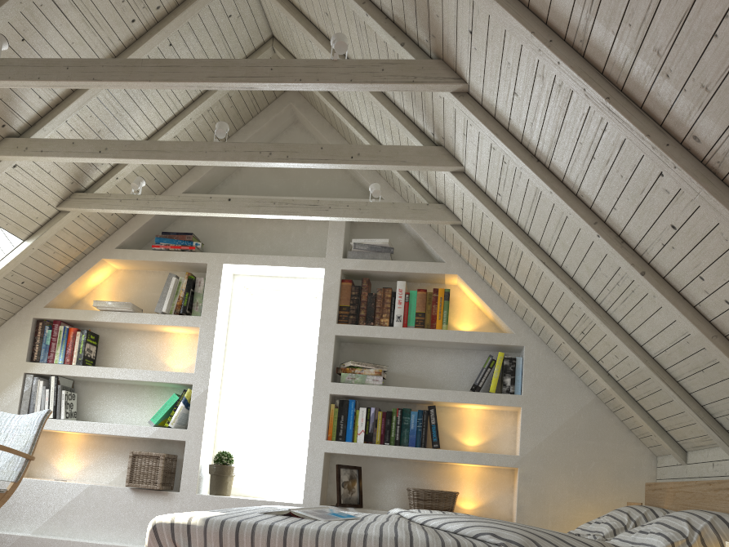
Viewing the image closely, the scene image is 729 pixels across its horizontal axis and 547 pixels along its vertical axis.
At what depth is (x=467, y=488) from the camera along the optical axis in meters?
3.86

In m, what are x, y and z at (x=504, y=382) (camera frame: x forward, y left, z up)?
(3.85, -0.76, -0.59)

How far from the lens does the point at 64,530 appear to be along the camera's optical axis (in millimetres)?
3851

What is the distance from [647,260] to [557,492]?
1.84 meters

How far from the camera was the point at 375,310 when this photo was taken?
13.3 feet

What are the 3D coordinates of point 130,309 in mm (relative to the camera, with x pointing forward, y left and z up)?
(4169, 1363, -207)

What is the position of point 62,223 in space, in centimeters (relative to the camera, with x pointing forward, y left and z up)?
(389, 162, 26)

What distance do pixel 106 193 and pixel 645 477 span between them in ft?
10.3

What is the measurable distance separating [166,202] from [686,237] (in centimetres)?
263

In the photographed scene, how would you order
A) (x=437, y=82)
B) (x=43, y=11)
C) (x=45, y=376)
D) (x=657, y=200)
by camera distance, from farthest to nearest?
(x=45, y=376) → (x=43, y=11) → (x=437, y=82) → (x=657, y=200)

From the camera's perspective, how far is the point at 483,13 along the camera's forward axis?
202 cm

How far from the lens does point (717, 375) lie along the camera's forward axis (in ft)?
7.72

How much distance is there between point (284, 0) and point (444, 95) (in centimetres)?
121

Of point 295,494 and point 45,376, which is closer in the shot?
point 295,494

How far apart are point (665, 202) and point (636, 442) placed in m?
2.13

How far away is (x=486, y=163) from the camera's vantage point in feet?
9.03

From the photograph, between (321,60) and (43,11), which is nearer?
(321,60)

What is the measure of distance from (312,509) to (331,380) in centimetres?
158

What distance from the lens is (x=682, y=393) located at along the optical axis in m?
2.66

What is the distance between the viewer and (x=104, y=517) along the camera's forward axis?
3.84 meters

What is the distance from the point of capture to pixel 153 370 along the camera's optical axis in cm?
427

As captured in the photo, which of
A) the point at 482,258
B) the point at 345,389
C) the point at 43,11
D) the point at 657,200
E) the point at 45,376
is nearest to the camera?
the point at 657,200

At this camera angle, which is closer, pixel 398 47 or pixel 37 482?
pixel 398 47
